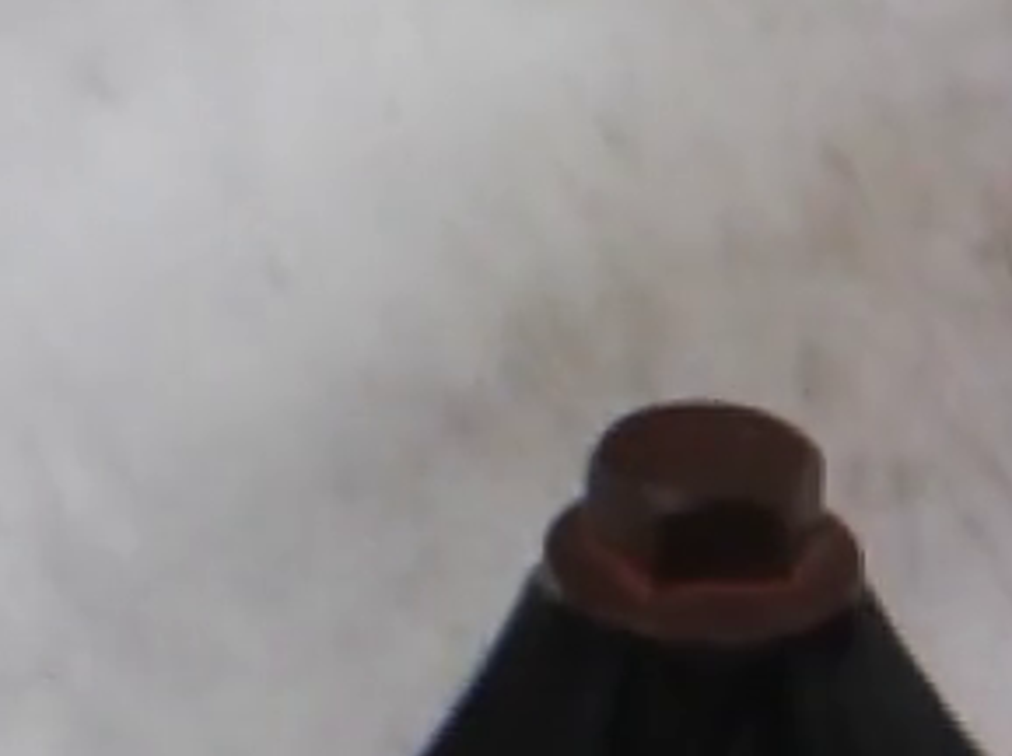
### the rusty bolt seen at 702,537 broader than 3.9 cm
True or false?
False.

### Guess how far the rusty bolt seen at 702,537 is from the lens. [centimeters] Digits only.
9.9

